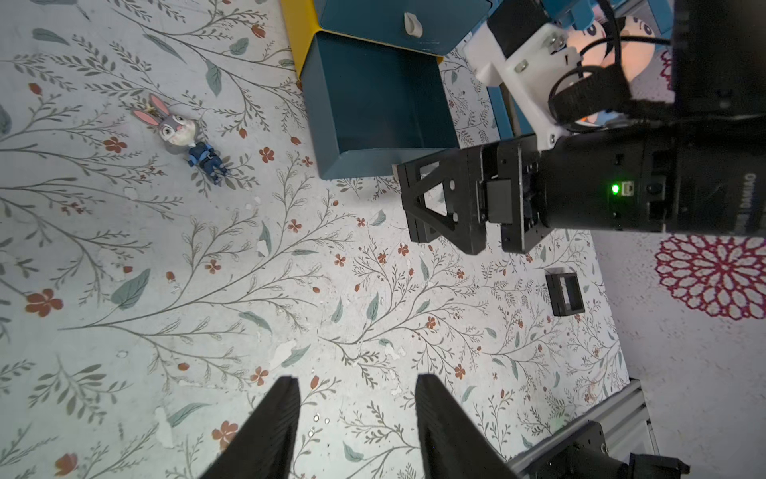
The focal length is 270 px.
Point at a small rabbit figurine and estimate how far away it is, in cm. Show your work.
Location: (176, 128)
Opposite edges: (171, 151), (196, 127)
Apparent span = sqrt((196 - 171)^2 + (151 - 127)^2) = 35 px
Physical span ≈ 2.9 cm
Depth = focal length * physical span / apparent span = 270 * 2.9 / 35 = 22.4 cm
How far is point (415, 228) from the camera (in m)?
0.255
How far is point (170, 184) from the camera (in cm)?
24.3
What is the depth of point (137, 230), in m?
0.225
